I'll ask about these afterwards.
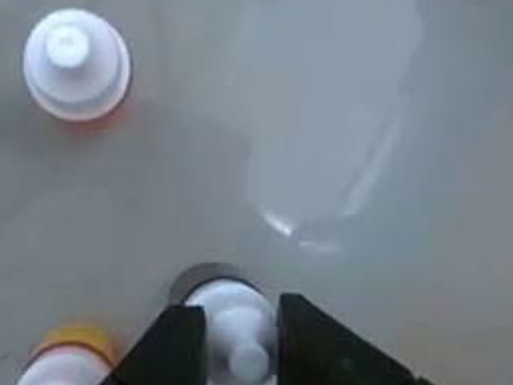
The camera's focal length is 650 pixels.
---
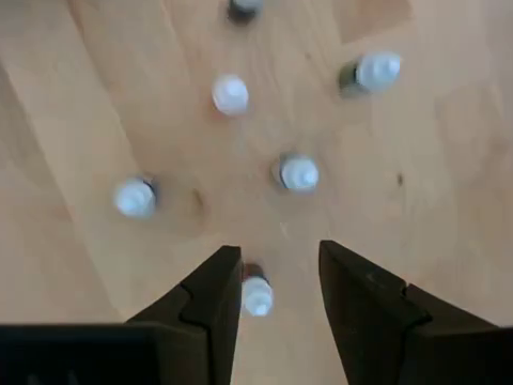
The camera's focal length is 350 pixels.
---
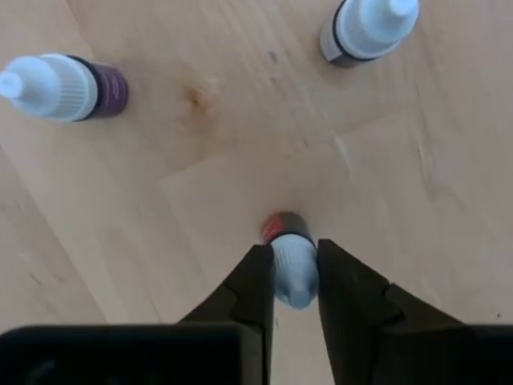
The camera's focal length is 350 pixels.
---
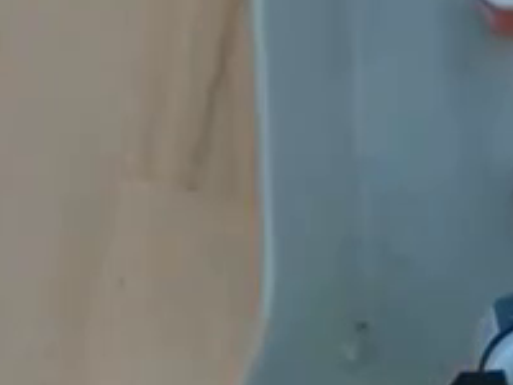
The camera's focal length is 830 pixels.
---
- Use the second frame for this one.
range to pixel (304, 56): 0.211 m
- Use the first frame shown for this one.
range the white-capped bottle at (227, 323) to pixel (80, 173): 0.054 m
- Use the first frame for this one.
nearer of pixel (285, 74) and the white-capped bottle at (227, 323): the white-capped bottle at (227, 323)
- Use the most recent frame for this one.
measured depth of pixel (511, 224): 0.198 m
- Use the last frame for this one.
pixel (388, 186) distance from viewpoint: 0.207 m
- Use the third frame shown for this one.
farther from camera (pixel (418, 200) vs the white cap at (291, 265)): pixel (418, 200)
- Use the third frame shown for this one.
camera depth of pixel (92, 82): 0.096 m
